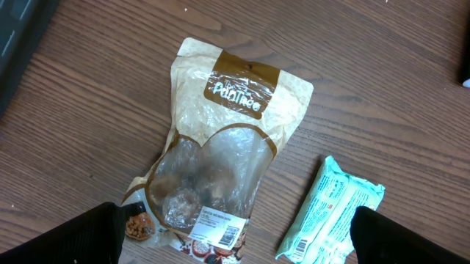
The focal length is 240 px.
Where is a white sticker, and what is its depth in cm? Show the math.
Location: (219, 231)
Opposite edges: (212, 245), (223, 212)
Size in the image = sqrt((223 - 212)**2 + (245 - 212)**2) = 35 px
Real size ~ 3.7 cm
Distance = focal length * real size / size in the image = 240 * 3.7 / 35 = 25.4 cm
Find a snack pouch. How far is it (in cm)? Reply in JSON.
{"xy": [219, 147], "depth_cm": 24.6}
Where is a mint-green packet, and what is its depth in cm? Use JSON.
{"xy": [331, 213], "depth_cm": 25.7}
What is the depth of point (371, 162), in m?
0.286
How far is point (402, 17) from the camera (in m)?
0.287
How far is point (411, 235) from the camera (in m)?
0.069
